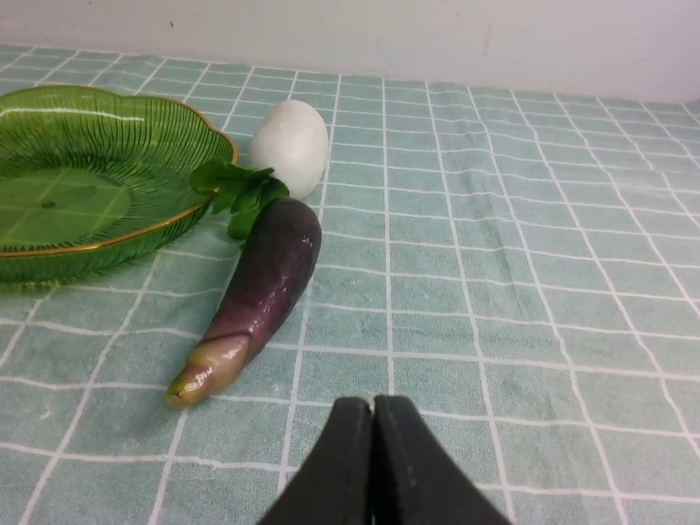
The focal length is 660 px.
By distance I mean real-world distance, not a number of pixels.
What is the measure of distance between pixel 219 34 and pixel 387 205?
1.186 ft

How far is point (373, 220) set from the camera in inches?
18.50

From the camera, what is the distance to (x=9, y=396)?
0.994 feet

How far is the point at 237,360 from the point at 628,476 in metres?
0.183

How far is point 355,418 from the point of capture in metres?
0.104

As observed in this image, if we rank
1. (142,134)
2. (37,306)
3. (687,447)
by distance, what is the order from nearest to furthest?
(687,447)
(37,306)
(142,134)

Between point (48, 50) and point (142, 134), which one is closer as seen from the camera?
point (142, 134)

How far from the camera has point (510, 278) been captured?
420mm

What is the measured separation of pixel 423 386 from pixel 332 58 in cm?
50.5

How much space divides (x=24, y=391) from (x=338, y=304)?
16.7 centimetres

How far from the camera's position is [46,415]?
0.296 m

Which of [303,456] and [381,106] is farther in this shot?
[381,106]

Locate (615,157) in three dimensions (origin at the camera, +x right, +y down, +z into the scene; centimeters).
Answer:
(24.0, -9.5, 60.1)

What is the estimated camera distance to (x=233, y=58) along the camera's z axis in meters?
0.747

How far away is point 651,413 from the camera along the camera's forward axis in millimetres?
327

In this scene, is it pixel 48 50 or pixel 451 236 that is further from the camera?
pixel 48 50

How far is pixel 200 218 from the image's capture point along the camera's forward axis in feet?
1.356

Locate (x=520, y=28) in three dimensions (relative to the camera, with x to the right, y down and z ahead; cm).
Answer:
(18.1, -24.9, 70.9)

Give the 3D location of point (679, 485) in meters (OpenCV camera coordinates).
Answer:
(0.145, 0.099, 0.291)

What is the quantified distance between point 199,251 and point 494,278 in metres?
0.187

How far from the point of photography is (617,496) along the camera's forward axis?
0.284 m

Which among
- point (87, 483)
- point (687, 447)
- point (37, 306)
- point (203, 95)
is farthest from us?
point (203, 95)

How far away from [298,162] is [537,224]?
0.178 metres
